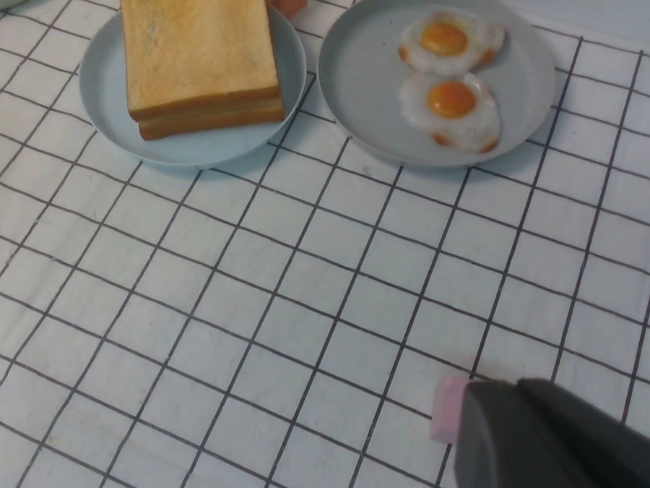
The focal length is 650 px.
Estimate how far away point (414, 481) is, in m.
0.410
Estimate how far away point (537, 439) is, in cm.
9.3
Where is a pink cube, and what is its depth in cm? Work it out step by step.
Pixel: (451, 389)
Edge pixels: (440, 441), (455, 375)
Apparent size = √((455 − 440)² + (441 − 375)²) = 68 px
True size ≈ 4.3 cm
Distance from the camera = focal length × true size ÷ apparent size = 650 × 4.3 ÷ 68 = 41.1 cm
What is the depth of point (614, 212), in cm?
48.3
